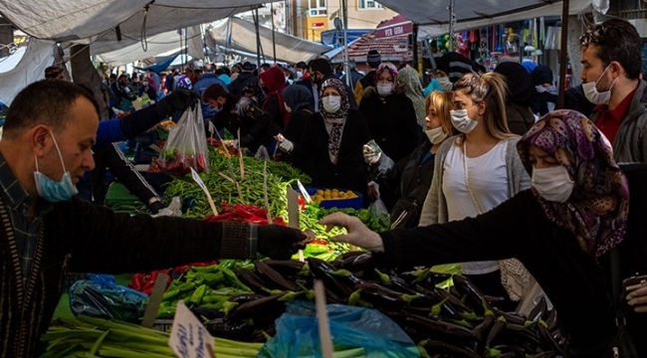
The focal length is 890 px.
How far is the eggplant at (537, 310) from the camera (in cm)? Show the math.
Opposite edges: (544, 296), (529, 320)
Actual size ≈ 12.8 cm
Apparent size = √((544 - 529)² + (320 - 296)²) = 28 px
Depth = focal length × actual size / apparent size = 890 × 12.8 / 28 = 406.9 cm
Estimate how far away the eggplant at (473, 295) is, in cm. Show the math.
Opposite edges: (453, 275), (484, 312)
Actual size ≈ 21.2 cm
Apparent size = √((484 - 453)² + (312 - 275)²) = 48 px
Depth = focal length × actual size / apparent size = 890 × 21.2 / 48 = 393.1 cm
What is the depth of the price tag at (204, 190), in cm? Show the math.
Opposite edges: (190, 167), (218, 214)
Actual size ≈ 36.3 cm
Apparent size = √((218 - 190)² + (214 - 167)²) = 55 px
Depth = focal length × actual size / apparent size = 890 × 36.3 / 55 = 587.4 cm
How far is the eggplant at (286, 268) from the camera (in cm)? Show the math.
Opposite edges: (262, 262), (304, 263)
Actual size ≈ 18.3 cm
Apparent size = √((304 - 262)² + (263 - 262)²) = 42 px
Depth = focal length × actual size / apparent size = 890 × 18.3 / 42 = 387.8 cm
